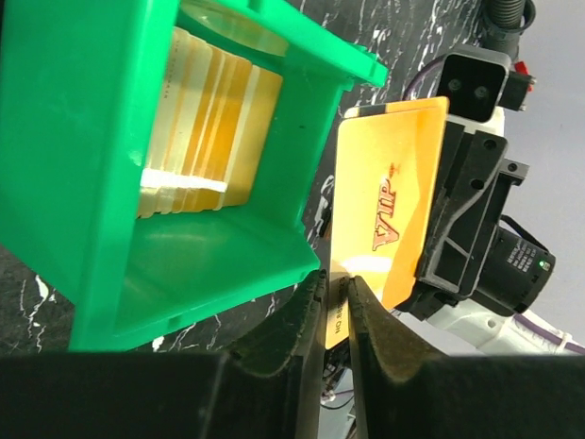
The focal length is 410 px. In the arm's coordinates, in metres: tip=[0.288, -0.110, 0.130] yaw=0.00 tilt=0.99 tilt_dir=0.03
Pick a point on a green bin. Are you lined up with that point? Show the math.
Green bin: at (150, 273)
Where the gripper would land if it went straight down: (146, 175)
Gap right in the image ≈ -0.033 m
Gap up in the image ≈ -0.010 m
Image right, in the arm's axes = (cos(yaw), sin(yaw)) = (cos(0.00), sin(0.00)) = (1.000, 0.000)
Image up, in the arm's axes = (-sin(yaw), cos(yaw)) = (0.000, 1.000)
Move = gap right × image right + gap up × image up = -0.033 × (1.000, 0.000) + (-0.010) × (0.000, 1.000) = (-0.033, -0.010) m
Target = tip + move = (0.288, -0.110) + (-0.033, -0.010) = (0.255, -0.120) m
Length of the move = √((-0.033)² + (-0.010)²) = 0.034 m
Lined up (within 0.02 m)? 0.034 ≥ 0.02, so no
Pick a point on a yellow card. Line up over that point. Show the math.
Yellow card: at (389, 132)
Where the gripper would land if it went straight down: (146, 175)
Gap right in the image ≈ 0.032 m
Gap up in the image ≈ 0.045 m
Image right, in the arm's axes = (cos(yaw), sin(yaw)) = (cos(0.00), sin(0.00)) = (1.000, 0.000)
Image up, in the arm's axes = (-sin(yaw), cos(yaw)) = (0.000, 1.000)
Move = gap right × image right + gap up × image up = 0.032 × (1.000, 0.000) + 0.045 × (0.000, 1.000) = (0.032, 0.045) m
Target = tip + move = (0.288, -0.110) + (0.032, 0.045) = (0.320, -0.065) m
Length of the move = √(0.032² + 0.045²) = 0.055 m
Lined up to begin with (within 0.02 m)? 0.055 ≥ 0.02, so no
